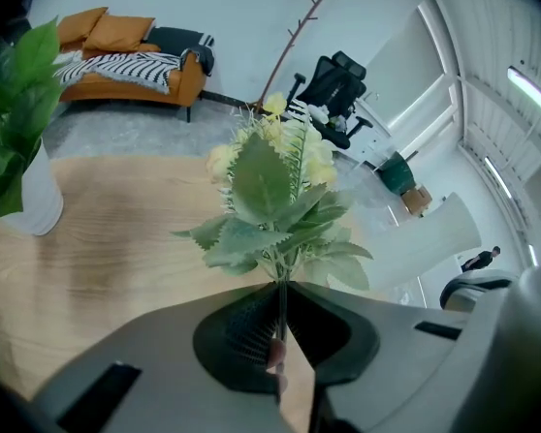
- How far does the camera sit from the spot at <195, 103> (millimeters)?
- 1154 mm
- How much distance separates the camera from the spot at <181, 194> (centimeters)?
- 21.6 cm
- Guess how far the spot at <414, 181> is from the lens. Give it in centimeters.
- 234.2 cm
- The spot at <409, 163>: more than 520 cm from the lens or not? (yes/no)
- No
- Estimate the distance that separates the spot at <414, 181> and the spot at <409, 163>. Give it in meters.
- 1.226 m
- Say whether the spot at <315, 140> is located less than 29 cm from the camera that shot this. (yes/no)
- Yes
